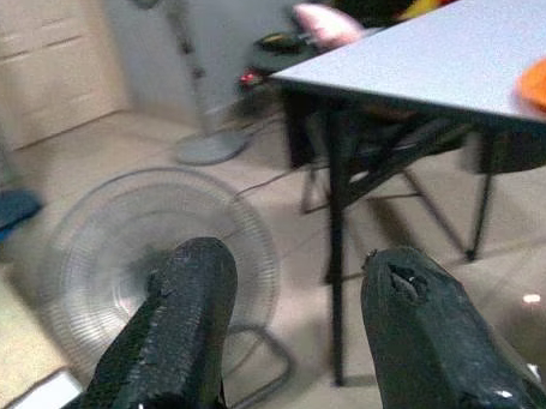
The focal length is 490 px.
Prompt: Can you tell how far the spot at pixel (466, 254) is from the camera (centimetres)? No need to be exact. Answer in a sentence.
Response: The image puts the spot at pixel (466, 254) at a depth of 121 cm.

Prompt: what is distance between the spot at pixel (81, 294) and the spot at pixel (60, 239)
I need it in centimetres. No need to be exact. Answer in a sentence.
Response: The 3D distance between the spot at pixel (81, 294) and the spot at pixel (60, 239) comes to 10 cm.

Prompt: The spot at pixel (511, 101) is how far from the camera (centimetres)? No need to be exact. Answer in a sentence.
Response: The distance between the camera and the spot at pixel (511, 101) comes out to 48 cm.

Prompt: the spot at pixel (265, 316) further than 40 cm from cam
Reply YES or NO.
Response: YES

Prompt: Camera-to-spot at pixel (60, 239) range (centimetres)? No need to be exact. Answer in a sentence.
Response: From the lens, the spot at pixel (60, 239) is about 79 cm away.

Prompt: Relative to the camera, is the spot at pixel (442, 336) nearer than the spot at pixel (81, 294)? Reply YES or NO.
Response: YES

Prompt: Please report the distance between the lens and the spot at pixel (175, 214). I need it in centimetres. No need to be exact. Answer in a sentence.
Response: From the viewpoint of this photo, the spot at pixel (175, 214) is 88 cm away.

